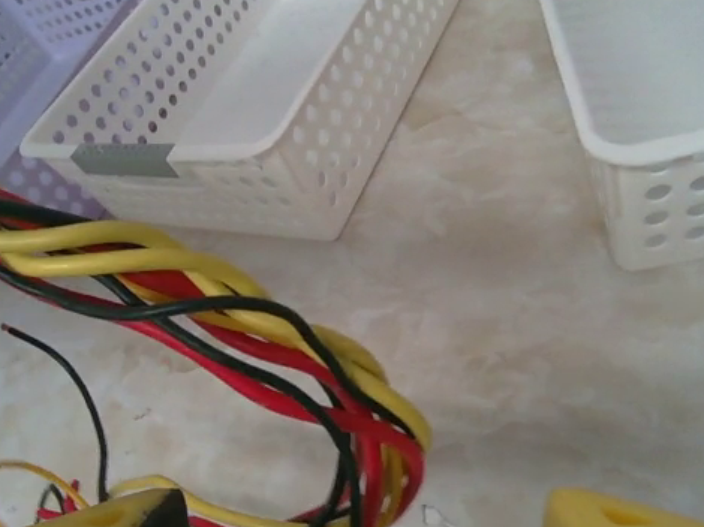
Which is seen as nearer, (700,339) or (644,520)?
(644,520)

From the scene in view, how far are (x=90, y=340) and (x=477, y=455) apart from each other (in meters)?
0.252

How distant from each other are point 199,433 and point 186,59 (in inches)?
12.19

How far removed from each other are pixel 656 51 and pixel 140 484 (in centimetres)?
35.3

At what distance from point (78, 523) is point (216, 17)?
48.3cm

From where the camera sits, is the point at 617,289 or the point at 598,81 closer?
the point at 617,289

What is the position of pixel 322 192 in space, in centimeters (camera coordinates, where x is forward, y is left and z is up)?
(30.9, 1.5, 3.7)

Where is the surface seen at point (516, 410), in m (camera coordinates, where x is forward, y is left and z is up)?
(0.235, -0.067, -0.060)

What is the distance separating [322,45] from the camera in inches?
18.29

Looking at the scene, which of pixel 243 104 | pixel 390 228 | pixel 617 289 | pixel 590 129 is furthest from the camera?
pixel 243 104

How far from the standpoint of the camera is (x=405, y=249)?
310 millimetres

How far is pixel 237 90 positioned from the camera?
475 millimetres

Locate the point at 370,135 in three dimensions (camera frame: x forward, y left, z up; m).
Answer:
(0.344, -0.011, 0.073)

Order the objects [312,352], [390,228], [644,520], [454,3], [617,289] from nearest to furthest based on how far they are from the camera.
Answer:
[644,520] < [312,352] < [617,289] < [390,228] < [454,3]

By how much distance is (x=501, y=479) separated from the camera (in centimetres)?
22.1

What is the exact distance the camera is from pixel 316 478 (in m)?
0.250

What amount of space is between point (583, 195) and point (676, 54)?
103 millimetres

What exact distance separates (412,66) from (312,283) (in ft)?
0.519

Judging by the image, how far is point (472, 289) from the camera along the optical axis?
0.279 metres

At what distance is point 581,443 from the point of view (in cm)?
21.8

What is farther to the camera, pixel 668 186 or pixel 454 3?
pixel 454 3

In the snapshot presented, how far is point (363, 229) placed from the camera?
0.330 meters

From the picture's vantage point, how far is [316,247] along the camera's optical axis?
336mm
